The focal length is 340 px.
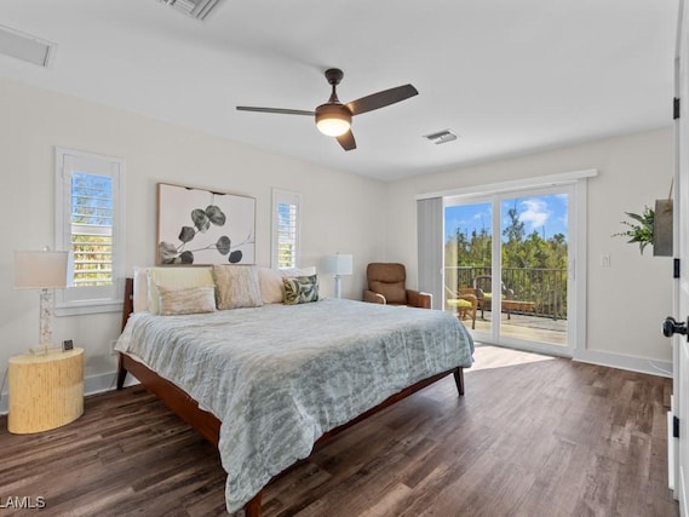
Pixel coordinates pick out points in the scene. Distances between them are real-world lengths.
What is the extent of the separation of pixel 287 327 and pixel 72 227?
2.12 m

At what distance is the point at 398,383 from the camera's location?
88.9 inches

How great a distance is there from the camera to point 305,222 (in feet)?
15.3

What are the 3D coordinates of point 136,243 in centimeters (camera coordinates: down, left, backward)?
(-14, 200, -326)

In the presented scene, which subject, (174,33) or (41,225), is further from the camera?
(41,225)

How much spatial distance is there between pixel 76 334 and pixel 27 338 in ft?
1.03

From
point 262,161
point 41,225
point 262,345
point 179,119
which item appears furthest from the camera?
point 262,161

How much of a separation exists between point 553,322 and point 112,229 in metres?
5.06

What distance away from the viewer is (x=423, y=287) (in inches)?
212

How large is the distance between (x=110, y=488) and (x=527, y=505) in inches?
83.7

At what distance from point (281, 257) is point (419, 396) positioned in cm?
239

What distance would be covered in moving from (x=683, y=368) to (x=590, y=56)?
2024 mm

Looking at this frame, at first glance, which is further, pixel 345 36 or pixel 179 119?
pixel 179 119

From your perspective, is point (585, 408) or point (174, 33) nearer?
point (174, 33)

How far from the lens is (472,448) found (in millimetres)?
2135

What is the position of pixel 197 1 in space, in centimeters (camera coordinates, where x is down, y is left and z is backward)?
(-139, 79, -182)

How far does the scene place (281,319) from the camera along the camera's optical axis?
2759 mm

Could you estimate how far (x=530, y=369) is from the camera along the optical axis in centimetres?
360

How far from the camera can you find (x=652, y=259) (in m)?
3.49

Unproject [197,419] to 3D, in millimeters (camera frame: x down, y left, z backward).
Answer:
(916, 831, -1918)

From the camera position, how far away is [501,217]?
460 cm

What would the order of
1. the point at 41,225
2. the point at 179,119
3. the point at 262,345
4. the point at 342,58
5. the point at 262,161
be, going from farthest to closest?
the point at 262,161 > the point at 179,119 > the point at 41,225 > the point at 342,58 > the point at 262,345

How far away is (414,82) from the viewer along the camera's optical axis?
257cm
